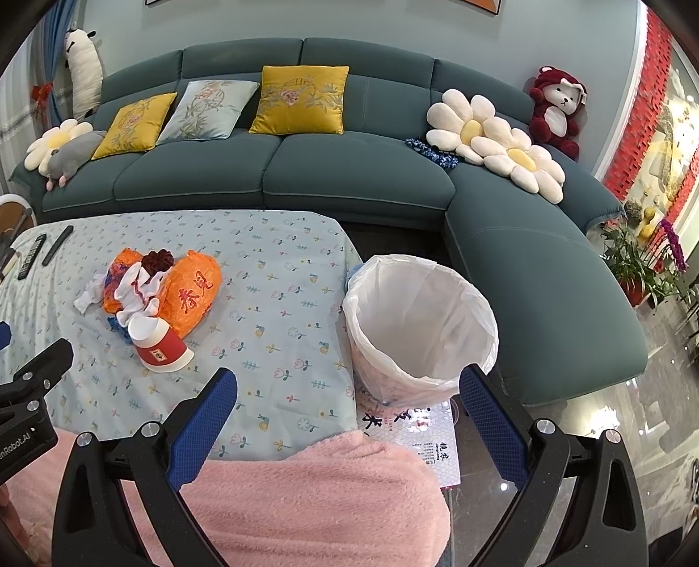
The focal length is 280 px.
Query: What's the extra depth of the white-lined trash bin seen at (420, 324) beyond the orange bag seen at (192, 297) (cm)? Just the number.
Result: 21.6
Query: What's the extra depth of the spot at pixel (502, 308) beyond the spot at pixel (175, 299) (cm)? Just the number.
Result: 26.5
Query: What's the extra depth of the spot at pixel (210, 203) beyond the spot at pixel (310, 464) (cm)? Just the number.
Result: 65.6
